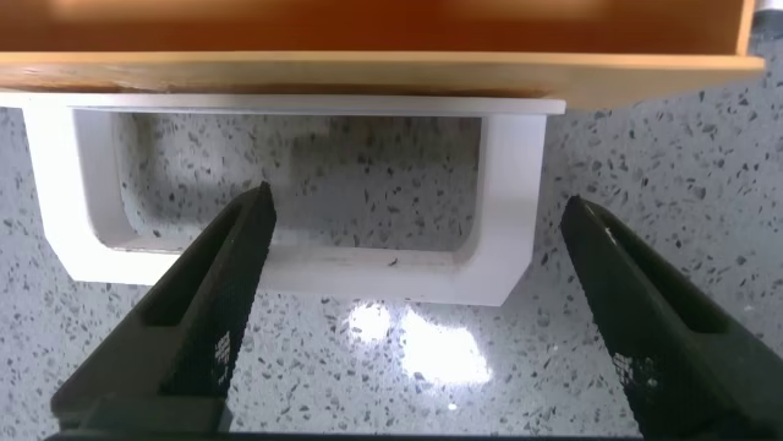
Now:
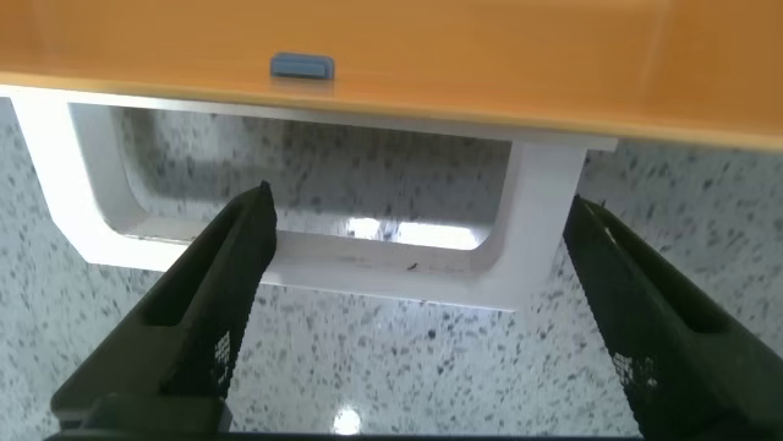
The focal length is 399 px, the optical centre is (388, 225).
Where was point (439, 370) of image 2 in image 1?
out of view
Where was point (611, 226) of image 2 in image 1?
on the gripper
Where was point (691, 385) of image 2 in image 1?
on the gripper
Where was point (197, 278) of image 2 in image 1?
on the gripper
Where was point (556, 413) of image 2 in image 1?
out of view
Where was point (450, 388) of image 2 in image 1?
out of view
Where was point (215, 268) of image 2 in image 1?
on the gripper
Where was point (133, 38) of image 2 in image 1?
hidden
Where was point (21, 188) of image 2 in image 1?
[40, 413]
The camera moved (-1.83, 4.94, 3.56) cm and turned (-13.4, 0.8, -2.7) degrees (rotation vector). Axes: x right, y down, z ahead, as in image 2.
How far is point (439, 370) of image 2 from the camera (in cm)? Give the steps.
Match in image 1: out of view, so can't triangulate
Depth: about 17.3 cm
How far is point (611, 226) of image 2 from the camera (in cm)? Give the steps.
Match in image 1: it moves with the camera, so can't triangulate
Depth: about 10.0 cm
